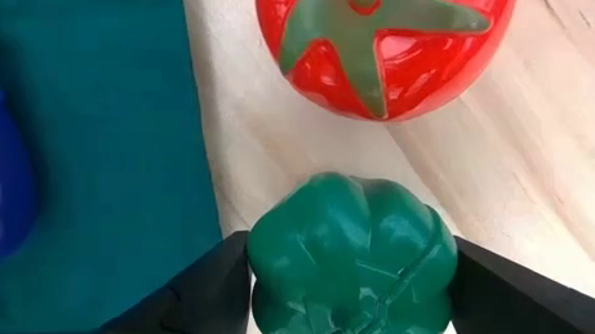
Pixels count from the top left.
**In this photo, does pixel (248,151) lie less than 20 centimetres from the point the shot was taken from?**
yes

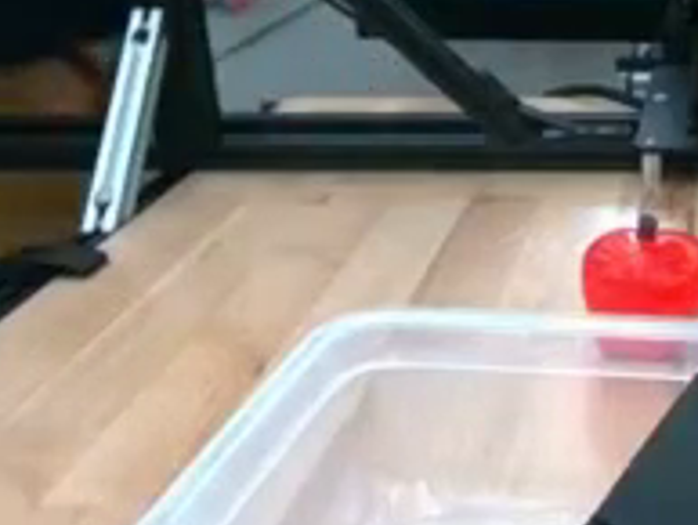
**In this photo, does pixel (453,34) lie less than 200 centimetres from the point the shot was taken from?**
yes

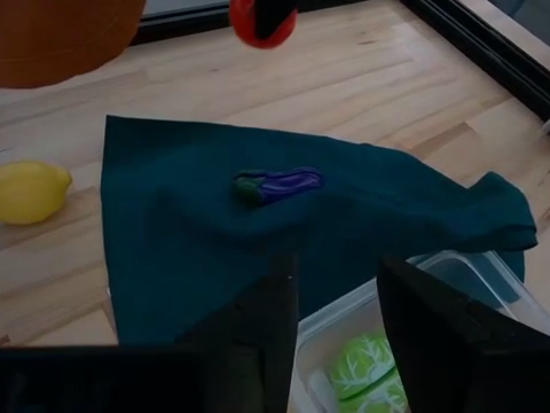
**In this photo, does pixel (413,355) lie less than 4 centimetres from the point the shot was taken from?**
no

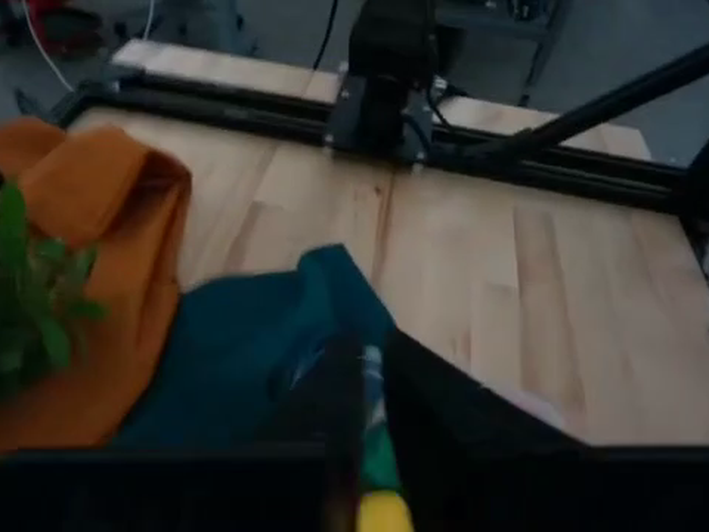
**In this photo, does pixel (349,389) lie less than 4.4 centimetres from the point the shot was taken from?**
no

